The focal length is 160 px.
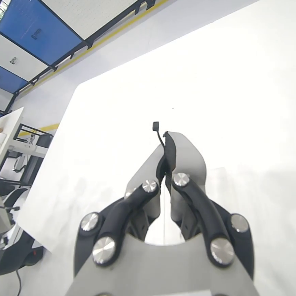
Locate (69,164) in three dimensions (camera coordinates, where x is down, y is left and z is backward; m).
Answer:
(0.051, 0.241, -0.523)

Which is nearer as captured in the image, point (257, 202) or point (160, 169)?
point (160, 169)

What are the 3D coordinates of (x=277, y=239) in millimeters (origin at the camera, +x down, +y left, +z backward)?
(107, -152, -159)

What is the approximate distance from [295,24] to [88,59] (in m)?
2.73

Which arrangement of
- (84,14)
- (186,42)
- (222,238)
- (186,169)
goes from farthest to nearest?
(84,14)
(186,42)
(186,169)
(222,238)

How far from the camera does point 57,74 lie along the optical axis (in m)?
2.98

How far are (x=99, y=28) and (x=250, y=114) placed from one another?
114.32 inches

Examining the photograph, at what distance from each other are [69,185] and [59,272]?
53.12 inches

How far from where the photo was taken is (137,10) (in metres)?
2.04

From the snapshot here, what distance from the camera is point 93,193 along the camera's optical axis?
398mm

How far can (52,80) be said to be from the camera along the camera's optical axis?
3.05m

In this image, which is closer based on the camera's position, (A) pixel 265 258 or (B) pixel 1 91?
(A) pixel 265 258

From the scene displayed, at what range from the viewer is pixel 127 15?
2165mm

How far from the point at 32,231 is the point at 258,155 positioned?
641 millimetres

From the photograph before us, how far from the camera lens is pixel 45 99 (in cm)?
287.9

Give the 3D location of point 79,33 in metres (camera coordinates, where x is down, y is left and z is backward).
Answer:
(-1.783, 1.036, -2.518)

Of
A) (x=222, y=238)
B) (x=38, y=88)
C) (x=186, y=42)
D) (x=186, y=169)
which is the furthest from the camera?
(x=38, y=88)

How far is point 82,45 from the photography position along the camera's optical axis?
266.5 centimetres

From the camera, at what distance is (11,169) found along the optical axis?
2427 millimetres

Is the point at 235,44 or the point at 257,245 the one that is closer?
the point at 257,245

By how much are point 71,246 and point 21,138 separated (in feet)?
8.93

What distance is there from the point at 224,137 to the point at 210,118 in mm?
48

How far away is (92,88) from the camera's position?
61.0cm
